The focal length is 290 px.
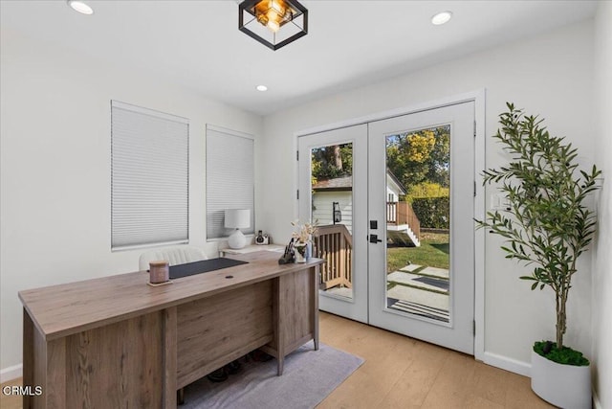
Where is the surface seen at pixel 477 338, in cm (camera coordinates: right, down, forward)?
(148, 115, 250)

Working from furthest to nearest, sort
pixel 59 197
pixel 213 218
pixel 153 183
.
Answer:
pixel 213 218 > pixel 153 183 > pixel 59 197

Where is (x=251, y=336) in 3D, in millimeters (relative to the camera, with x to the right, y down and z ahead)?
(-419, 1006, 2213)

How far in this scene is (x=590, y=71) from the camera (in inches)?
81.1

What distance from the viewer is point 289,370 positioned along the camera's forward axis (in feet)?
7.67

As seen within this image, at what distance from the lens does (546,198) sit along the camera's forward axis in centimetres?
217

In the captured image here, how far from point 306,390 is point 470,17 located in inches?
116

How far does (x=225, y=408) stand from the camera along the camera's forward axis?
1.90 meters

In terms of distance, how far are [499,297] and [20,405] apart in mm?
3557

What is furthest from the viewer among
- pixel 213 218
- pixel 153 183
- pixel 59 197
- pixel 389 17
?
pixel 213 218

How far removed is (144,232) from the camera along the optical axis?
308cm

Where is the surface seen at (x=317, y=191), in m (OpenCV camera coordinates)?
(0.15, -0.17, 3.69)

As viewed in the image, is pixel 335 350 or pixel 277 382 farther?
pixel 335 350

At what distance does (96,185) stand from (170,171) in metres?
0.74

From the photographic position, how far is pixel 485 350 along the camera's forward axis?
8.07 feet

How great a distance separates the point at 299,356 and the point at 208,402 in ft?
2.75

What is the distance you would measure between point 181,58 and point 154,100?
2.23 ft

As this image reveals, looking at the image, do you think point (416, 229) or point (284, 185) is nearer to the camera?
point (416, 229)

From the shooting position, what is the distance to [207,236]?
12.1 feet

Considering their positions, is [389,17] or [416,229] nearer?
[389,17]

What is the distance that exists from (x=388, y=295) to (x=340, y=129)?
194 cm

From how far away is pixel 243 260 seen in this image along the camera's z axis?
2.62 meters

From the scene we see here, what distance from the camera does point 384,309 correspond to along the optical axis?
3.07 m
